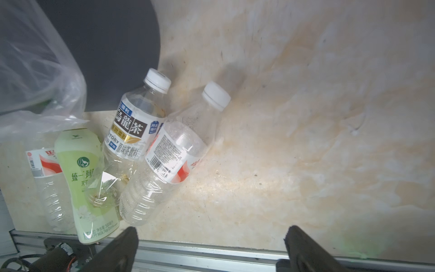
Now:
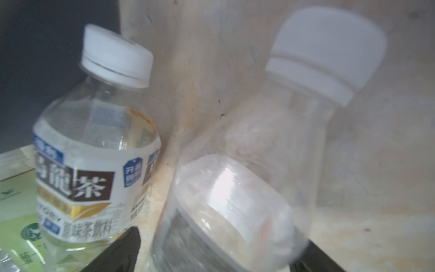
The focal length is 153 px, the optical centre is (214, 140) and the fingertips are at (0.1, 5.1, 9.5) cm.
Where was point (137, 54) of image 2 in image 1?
[165, 81]
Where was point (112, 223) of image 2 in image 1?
[137, 151]
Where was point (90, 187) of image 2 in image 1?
[136, 128]
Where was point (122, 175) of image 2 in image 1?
[149, 127]
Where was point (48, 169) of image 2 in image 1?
[122, 117]
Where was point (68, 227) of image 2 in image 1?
[121, 146]
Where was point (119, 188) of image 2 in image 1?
[146, 133]
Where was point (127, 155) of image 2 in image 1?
[154, 118]
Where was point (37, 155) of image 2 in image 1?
[119, 111]
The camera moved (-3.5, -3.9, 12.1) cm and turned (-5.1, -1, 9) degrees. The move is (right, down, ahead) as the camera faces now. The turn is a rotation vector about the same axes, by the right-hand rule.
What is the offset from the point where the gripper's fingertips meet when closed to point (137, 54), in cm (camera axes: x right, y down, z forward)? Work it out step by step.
In image 1: (165, 81)
Lens distortion: small, but non-square pixels can throw off triangulation
Depth ≈ 7.9 cm
Right of the camera ≈ -4.0 cm
Down from the camera ≈ -4.1 cm
From the fingertips = (right, down, depth) - fingertips = (-4.0, -4.1, 7.9) - (0.1, 5.1, 9.5) = (-4.1, -9.2, -1.6) cm
If I closed now, would that point be between the fingertips? no
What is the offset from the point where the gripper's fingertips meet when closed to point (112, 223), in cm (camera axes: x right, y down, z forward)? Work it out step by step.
In image 1: (137, 151)
Lens distortion: small
Corrected for the turn = (137, 151) rotated by (5.1, 1, -9) degrees = (142, 149)
Parallax in y = 149 - 223 = -74 px
Pixels from centre = 149 - 140 = 9 px
Depth = (focal length * move down - pixels from centre * move ahead) / parallax = (153 * (-3.9) - 9 * 12.1) / (-74) = (-596.7 - 108.9) / (-74) = -705.6 / (-74) = 9.5 cm
Right of the camera ≈ -6.4 cm
Down from the camera ≈ 4.8 cm
From the fingertips = (right, down, depth) - fingertips = (-6.4, 4.8, 9.5) - (0.1, 5.1, 9.5) = (-6.5, -0.3, 0.0) cm
If I closed now, would that point be between the fingertips? no
